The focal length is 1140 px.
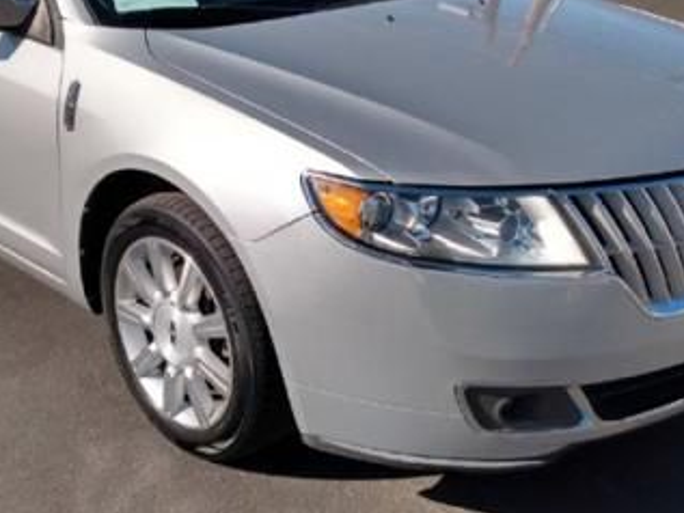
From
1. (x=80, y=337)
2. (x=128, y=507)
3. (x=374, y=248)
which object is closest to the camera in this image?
(x=374, y=248)

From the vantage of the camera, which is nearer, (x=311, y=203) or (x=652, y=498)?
(x=311, y=203)

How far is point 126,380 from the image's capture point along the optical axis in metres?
3.32

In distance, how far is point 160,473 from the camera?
10.3 feet

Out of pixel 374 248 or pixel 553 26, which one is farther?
pixel 553 26

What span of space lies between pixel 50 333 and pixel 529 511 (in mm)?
1796

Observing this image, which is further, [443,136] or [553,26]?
[553,26]

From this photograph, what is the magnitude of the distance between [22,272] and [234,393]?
153 cm

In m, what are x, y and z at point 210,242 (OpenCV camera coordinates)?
(-0.32, -0.03, 2.78)

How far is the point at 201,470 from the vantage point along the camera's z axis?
314 cm

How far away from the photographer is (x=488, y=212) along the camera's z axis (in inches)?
99.0

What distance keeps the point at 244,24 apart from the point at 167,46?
28 cm

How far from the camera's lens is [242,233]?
2.68m

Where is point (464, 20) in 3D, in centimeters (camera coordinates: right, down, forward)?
(37, -71, 343)

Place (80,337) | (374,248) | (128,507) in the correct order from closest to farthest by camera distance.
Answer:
(374,248)
(128,507)
(80,337)

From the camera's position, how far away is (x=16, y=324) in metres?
3.97

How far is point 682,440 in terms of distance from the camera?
3307 millimetres

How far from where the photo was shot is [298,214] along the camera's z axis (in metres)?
2.57

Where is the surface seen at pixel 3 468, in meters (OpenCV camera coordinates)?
(-0.94, 0.59, 3.13)

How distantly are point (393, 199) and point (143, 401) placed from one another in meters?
1.15

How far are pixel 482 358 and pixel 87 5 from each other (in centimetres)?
156

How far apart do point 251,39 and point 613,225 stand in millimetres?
1151

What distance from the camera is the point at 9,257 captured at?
3.69 metres
